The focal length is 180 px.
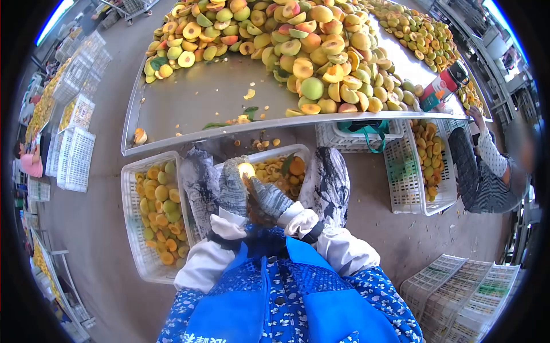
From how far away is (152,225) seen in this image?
646 millimetres

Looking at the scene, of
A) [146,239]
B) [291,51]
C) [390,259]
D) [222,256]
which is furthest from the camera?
[390,259]

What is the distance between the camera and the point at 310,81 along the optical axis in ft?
1.441

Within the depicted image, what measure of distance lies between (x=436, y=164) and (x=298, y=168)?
80.6 centimetres

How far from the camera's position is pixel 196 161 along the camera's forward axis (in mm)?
488

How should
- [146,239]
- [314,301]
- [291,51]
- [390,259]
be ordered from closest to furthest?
[314,301] < [291,51] < [146,239] < [390,259]

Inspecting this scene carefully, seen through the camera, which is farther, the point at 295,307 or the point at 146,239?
the point at 146,239

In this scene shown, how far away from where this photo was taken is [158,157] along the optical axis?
63.1 centimetres

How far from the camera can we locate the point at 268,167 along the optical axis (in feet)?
2.149

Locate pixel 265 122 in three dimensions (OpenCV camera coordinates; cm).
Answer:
(-3.2, -10.6, 43.9)

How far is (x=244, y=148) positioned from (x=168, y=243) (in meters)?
0.625

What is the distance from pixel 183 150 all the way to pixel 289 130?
607mm

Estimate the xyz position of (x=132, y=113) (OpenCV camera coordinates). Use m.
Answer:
(-0.550, -0.192, 0.474)

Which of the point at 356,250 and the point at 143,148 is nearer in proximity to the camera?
the point at 356,250

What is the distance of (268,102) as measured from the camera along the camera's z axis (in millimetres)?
509

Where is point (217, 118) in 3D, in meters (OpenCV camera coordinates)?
(-0.181, -0.137, 0.492)

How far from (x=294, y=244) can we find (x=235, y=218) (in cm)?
13.3

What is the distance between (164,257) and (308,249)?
2.522 ft

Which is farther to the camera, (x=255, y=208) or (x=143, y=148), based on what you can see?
(x=143, y=148)

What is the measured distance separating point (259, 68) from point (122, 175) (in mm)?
817

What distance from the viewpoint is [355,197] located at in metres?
0.859

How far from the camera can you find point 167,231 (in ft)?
2.186

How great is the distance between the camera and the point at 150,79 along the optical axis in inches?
20.89
